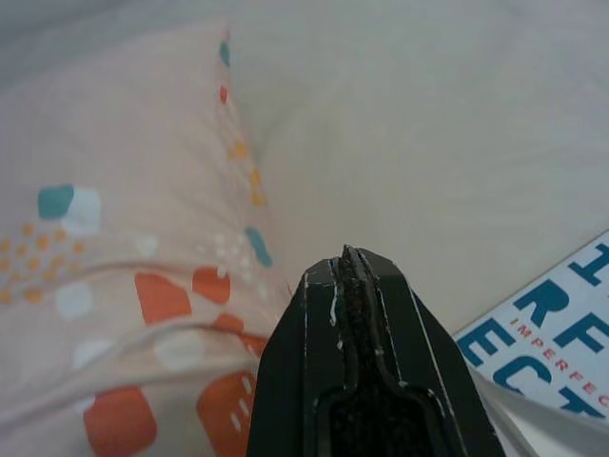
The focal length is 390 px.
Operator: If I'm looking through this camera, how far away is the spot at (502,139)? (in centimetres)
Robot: 38.9 centimetres.
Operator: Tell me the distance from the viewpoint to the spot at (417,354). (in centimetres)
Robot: 6.4 centimetres.
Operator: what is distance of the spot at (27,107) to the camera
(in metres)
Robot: 0.288 metres.
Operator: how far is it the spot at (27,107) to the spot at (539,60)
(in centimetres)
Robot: 51.6 centimetres.
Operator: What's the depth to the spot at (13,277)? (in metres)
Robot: 0.197 metres.
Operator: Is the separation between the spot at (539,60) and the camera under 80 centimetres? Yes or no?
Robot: Yes.
